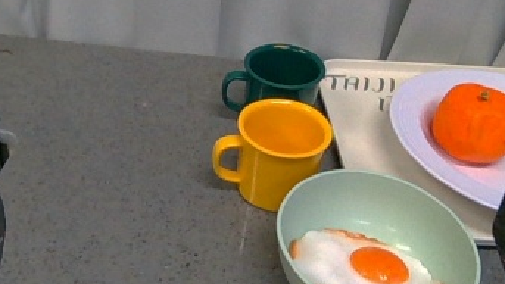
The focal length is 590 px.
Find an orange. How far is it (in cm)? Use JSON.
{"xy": [477, 122], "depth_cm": 51.9}
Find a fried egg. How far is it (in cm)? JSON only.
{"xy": [362, 272], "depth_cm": 40.6}
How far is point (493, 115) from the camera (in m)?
0.518
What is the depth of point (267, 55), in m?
0.592
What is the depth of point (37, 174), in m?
0.518
